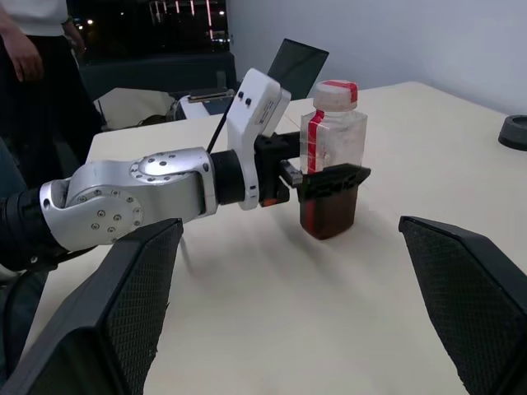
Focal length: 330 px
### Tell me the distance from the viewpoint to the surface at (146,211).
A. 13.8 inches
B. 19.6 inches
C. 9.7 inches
C. 9.7 inches

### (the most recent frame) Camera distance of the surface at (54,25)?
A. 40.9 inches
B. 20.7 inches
A. 40.9 inches

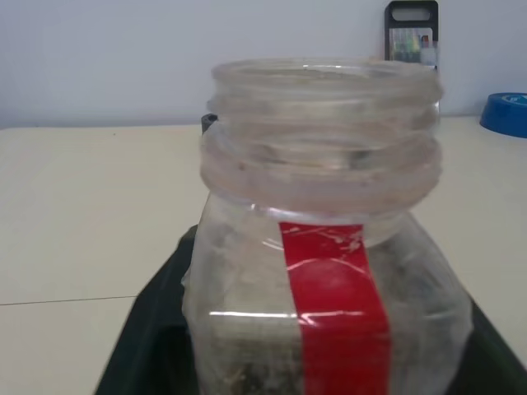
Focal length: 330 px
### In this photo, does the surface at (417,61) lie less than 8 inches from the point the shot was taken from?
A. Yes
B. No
B. No

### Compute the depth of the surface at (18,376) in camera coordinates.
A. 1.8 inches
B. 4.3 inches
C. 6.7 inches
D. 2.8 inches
C. 6.7 inches

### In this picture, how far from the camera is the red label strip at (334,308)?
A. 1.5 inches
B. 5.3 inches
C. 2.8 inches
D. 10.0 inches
C. 2.8 inches

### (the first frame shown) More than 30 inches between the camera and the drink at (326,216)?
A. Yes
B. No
B. No

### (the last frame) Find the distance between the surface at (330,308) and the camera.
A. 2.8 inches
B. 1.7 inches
A. 2.8 inches

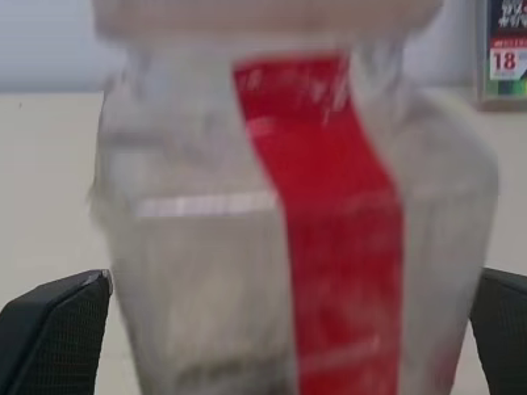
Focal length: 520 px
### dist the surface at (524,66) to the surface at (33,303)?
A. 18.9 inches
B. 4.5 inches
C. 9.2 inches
A. 18.9 inches

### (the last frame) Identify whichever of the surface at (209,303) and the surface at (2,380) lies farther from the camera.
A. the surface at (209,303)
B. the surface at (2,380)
A. the surface at (209,303)

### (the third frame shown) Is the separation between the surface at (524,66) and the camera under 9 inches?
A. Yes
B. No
B. No

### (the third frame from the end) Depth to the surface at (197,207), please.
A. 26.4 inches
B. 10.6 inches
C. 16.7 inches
B. 10.6 inches

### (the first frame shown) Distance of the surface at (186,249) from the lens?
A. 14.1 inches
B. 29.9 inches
A. 14.1 inches

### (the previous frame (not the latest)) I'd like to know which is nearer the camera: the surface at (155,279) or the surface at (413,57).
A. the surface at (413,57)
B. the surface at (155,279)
B. the surface at (155,279)

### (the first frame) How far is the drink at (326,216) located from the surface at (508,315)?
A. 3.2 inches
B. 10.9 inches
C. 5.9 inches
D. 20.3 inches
B. 10.9 inches

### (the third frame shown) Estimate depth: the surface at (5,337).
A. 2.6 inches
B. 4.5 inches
A. 2.6 inches

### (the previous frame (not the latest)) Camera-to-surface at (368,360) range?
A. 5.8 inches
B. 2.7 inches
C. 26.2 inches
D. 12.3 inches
B. 2.7 inches

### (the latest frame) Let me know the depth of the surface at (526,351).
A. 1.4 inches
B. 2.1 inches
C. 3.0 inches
C. 3.0 inches

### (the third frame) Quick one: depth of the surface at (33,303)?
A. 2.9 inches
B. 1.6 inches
A. 2.9 inches

